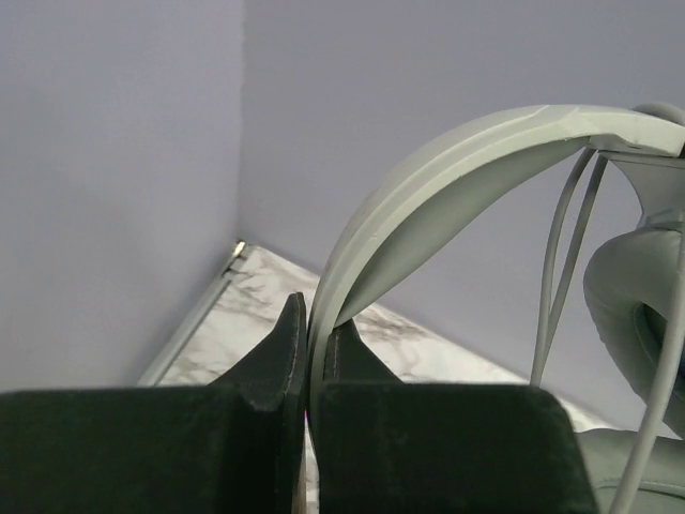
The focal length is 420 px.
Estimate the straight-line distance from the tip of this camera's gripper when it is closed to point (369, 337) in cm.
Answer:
51.8

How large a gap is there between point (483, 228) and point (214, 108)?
0.33 metres

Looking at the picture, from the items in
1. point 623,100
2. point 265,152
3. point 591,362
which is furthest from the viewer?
point 591,362

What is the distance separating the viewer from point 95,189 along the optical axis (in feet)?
1.05

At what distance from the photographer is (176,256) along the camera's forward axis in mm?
514

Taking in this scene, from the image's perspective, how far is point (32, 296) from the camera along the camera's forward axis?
30.9 cm

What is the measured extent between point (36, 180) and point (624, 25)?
16.57 inches

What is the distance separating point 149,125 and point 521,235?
15.56 inches

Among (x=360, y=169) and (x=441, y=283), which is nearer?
(x=360, y=169)

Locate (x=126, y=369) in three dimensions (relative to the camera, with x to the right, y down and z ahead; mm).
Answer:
(-275, 135, 522)

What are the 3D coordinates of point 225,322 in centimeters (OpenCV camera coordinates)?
(-17.5, 8.9, 61.1)

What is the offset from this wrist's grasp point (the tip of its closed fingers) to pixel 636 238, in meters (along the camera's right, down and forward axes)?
(0.111, -0.027, 0.000)

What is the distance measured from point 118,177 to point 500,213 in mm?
380

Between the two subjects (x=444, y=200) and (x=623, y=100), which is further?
(x=623, y=100)

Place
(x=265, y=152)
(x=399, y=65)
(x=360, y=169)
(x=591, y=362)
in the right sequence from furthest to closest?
(x=591, y=362) > (x=265, y=152) > (x=360, y=169) > (x=399, y=65)

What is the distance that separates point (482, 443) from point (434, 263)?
55.3 cm

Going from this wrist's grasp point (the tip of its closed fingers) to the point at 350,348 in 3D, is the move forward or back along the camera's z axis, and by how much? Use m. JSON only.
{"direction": "back", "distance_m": 0.048}

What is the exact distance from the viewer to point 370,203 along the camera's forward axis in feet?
0.37

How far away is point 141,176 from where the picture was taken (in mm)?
371

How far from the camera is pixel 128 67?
297 mm

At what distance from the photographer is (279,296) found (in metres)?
0.66

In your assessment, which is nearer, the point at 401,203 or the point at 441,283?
the point at 401,203

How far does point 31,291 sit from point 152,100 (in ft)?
0.57

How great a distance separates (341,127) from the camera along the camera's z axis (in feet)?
1.52

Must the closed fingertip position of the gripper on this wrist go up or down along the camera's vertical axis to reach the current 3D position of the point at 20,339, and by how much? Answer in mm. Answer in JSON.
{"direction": "down", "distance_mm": 41}

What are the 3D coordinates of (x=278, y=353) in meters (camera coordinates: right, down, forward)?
(-0.016, 0.021, 0.098)

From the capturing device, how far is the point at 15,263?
280 mm
